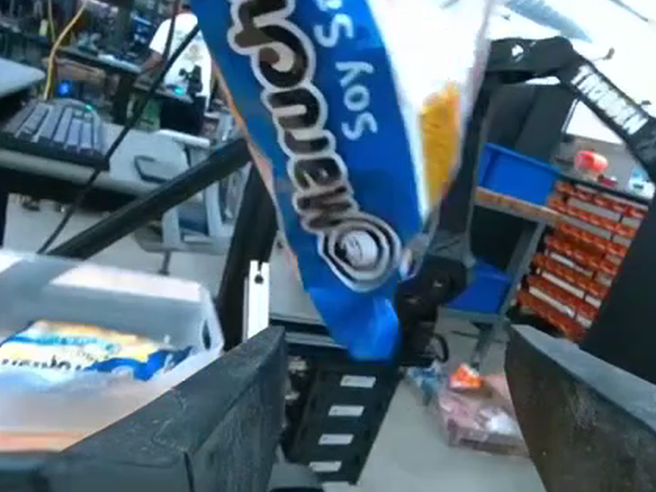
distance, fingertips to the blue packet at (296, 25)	0.067 metres.
